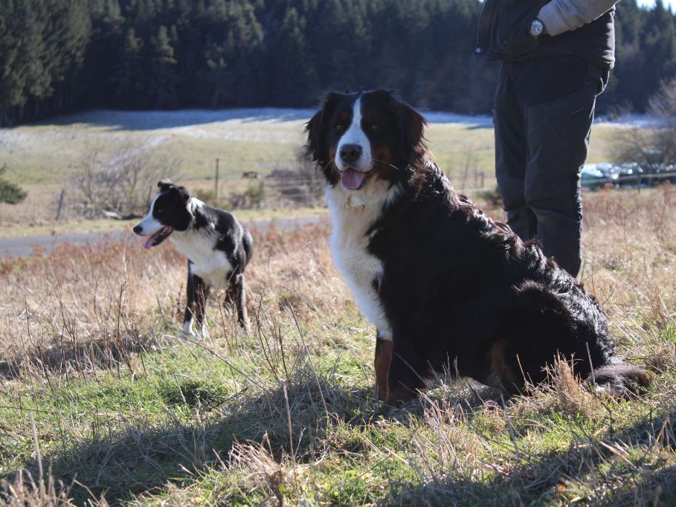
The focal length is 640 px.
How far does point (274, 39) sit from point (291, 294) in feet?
248

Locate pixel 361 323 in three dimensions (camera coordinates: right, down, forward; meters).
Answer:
(0.19, 0.58, 5.32)

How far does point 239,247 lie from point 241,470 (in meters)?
4.54

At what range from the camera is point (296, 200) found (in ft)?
90.6

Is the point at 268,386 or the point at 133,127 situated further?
the point at 133,127

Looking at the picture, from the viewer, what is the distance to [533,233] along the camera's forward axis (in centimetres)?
487

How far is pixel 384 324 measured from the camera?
3611 millimetres

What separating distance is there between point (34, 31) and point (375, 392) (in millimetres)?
53887

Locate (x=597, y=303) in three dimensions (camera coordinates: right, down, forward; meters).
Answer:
(1.51, 0.29, 3.74)

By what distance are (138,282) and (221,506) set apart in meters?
5.01

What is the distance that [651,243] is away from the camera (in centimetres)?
736

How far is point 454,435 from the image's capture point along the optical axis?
8.92 feet

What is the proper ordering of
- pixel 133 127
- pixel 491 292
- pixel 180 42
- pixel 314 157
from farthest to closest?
pixel 180 42, pixel 133 127, pixel 314 157, pixel 491 292

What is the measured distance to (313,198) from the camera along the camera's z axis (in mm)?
27702

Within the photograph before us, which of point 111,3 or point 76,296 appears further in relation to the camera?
point 111,3

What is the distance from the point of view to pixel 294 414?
3.37 metres

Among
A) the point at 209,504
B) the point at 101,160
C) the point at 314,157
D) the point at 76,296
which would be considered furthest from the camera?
the point at 101,160

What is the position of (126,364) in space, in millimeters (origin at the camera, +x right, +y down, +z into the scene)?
(-1494, 786, 4542)

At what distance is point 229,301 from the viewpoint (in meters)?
6.79

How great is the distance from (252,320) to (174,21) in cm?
8111

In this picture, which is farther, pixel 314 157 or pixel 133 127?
pixel 133 127

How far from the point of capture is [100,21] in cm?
6923

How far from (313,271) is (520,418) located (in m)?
4.59
